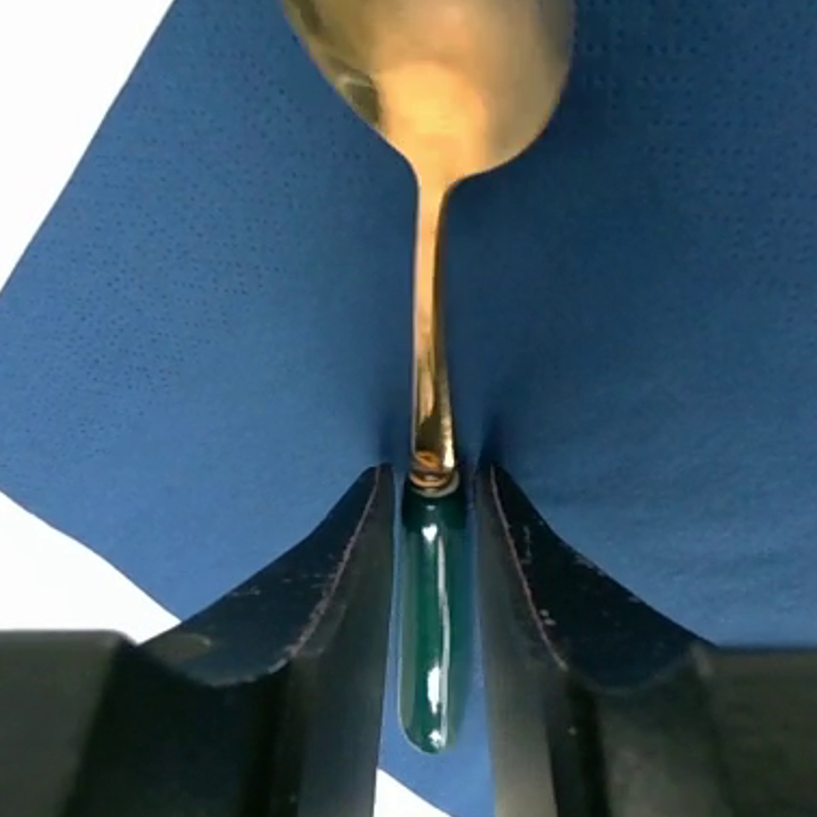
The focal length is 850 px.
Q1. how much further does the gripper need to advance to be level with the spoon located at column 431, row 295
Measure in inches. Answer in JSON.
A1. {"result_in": 0.3}

